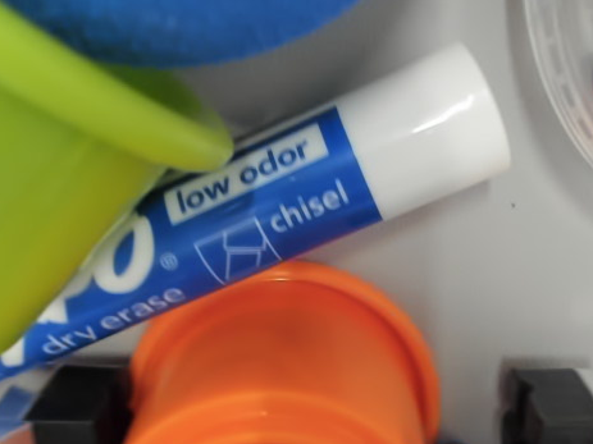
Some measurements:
Question: Depth of the spot at pixel <187, 421> from the viewer?
Answer: approx. 78 millimetres

Question: What's the length of the vector from the spot at pixel <585, 205> to the spot at pixel <90, 372>?
Answer: approx. 80 millimetres

Question: Could you work out the distance between the spot at pixel <283, 316> and the spot at pixel <464, 32>?
Answer: approx. 48 millimetres

Question: How far is the spot at pixel <90, 372> from where the picture was taken?
Answer: approx. 101 millimetres

